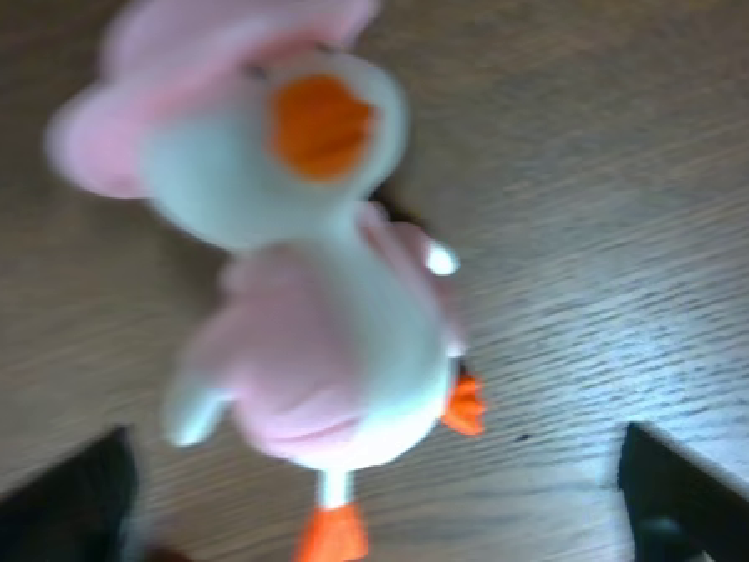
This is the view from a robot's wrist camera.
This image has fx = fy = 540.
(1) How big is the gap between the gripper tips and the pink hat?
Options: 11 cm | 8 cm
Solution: 8 cm
